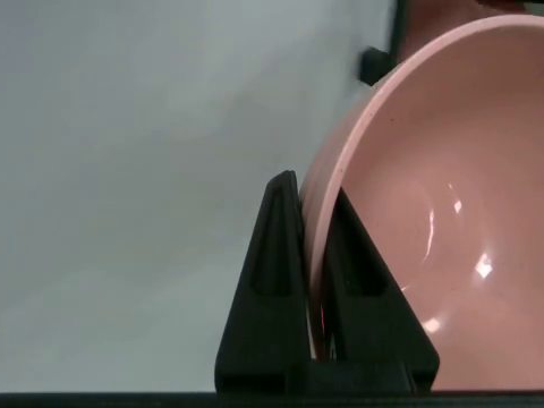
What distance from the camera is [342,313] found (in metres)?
0.07

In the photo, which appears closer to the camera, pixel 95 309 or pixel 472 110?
pixel 472 110

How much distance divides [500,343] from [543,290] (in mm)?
29

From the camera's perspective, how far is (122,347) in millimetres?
202

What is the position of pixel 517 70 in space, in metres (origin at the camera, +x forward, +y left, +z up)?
(0.118, -0.079, 0.043)

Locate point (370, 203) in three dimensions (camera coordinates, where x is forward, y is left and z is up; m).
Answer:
(0.149, -0.039, 0.000)

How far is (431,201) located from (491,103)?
4.5 centimetres

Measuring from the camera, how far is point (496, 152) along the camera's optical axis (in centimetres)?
14.6

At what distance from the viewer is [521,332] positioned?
15.1 centimetres

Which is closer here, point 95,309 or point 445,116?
point 445,116

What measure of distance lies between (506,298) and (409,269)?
44mm

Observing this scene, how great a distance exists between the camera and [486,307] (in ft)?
0.52

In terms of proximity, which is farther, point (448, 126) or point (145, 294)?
point (145, 294)

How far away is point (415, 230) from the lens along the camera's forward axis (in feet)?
0.52

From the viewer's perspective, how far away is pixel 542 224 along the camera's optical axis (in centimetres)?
15.0

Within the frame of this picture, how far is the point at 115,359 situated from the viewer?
0.20 meters

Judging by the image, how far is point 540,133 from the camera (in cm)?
13.5

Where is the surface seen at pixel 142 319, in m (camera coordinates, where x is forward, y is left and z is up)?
(0.199, 0.071, -0.062)

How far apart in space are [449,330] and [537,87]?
0.10 metres

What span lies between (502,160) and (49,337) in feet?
0.69

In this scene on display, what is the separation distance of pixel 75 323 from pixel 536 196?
8.21 inches
